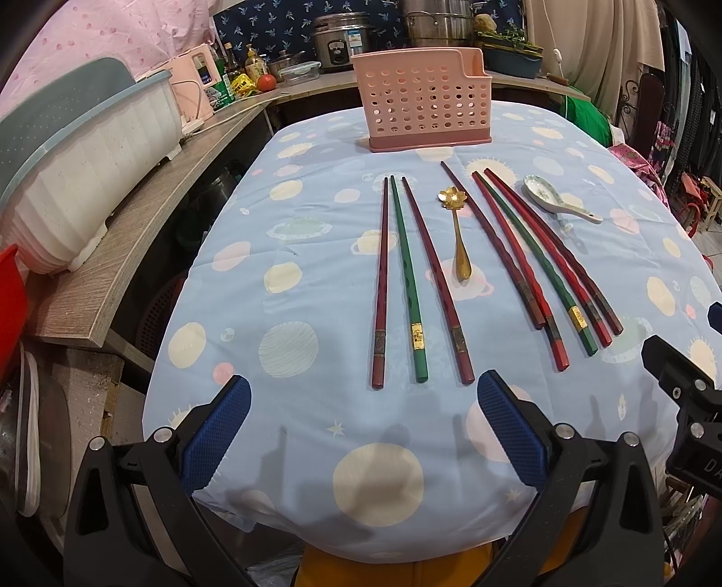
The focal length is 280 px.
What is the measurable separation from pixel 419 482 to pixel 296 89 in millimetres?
975

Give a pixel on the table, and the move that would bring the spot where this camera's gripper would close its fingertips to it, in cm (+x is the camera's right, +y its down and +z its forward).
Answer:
[234, 289], offset (-11.8, -3.8, 10.9)

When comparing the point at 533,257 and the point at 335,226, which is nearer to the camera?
the point at 533,257

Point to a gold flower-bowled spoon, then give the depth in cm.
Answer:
(456,235), 23.3 cm

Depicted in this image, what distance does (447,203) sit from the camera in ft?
0.845

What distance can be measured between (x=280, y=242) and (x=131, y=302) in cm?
50.5

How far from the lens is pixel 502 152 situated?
312 mm

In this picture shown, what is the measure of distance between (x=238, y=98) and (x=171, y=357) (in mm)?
1000

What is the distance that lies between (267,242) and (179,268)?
0.498 m

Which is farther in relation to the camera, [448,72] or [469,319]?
[448,72]

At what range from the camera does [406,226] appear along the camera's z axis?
0.821ft

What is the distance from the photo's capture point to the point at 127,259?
204 mm

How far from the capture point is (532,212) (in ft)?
0.761

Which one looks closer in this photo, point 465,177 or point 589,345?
point 589,345

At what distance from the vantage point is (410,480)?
0.128 m

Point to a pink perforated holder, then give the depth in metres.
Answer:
[421, 97], 0.291 metres

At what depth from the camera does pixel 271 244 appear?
0.269 m

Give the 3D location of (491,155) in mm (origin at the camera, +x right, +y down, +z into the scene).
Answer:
(173, -183, 310)

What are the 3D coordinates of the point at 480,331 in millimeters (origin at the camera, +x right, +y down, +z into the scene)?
(81, 26, 176)

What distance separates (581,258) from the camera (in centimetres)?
19.3
